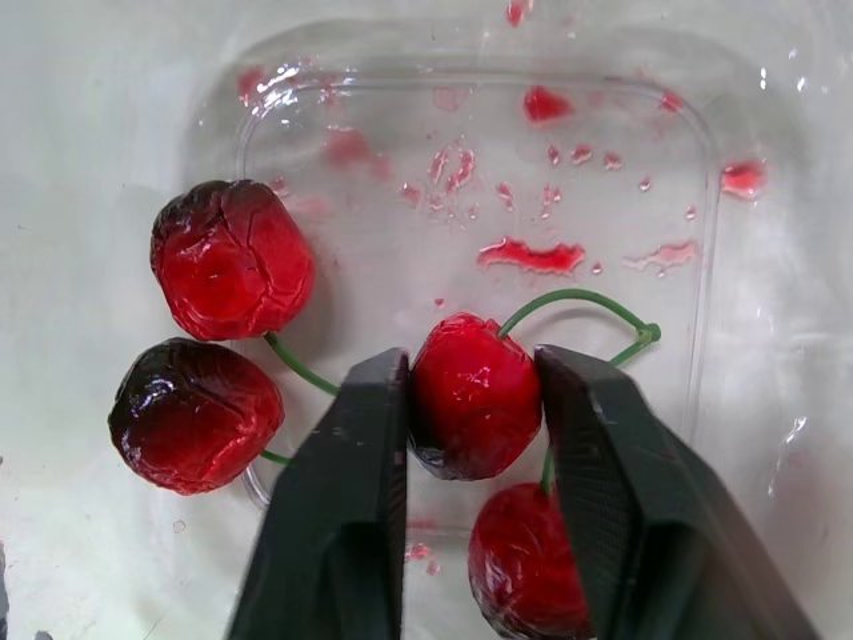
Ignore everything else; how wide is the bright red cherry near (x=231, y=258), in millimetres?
29

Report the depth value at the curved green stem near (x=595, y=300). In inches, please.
4.6

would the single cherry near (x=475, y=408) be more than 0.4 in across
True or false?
True.

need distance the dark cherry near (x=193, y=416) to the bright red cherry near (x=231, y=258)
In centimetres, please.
3.2

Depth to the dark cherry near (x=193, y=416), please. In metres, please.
0.102

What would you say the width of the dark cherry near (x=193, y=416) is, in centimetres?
3.1

